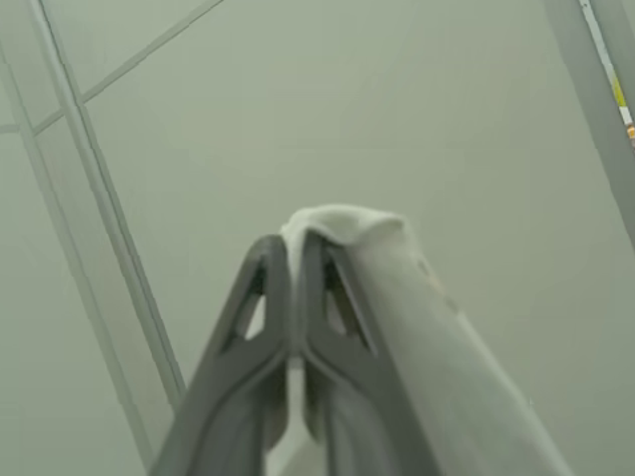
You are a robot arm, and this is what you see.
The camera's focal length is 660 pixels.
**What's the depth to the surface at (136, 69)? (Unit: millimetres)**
1089

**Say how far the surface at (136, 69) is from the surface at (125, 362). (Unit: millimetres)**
530

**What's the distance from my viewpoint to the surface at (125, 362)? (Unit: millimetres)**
1196

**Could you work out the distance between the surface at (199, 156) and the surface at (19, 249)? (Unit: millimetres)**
363

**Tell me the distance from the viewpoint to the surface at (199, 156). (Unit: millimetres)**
1062

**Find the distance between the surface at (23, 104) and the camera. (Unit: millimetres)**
1160

